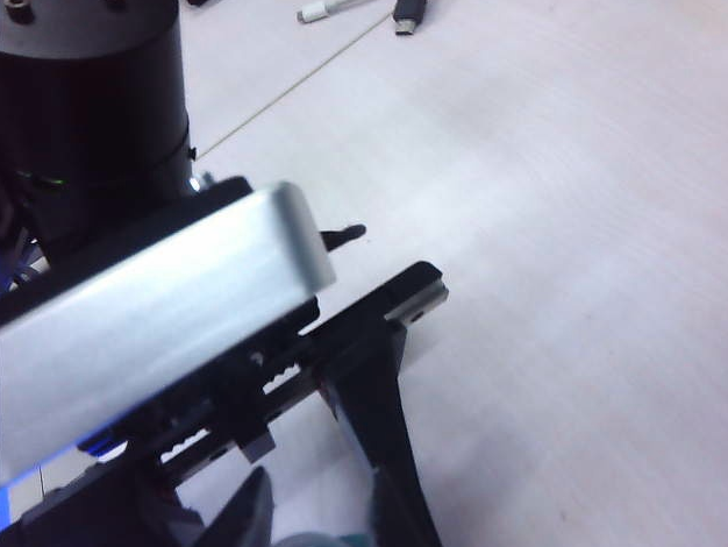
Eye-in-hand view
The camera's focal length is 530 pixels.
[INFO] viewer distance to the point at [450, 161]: 29.1cm
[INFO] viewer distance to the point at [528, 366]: 21.8cm
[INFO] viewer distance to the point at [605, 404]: 20.0cm
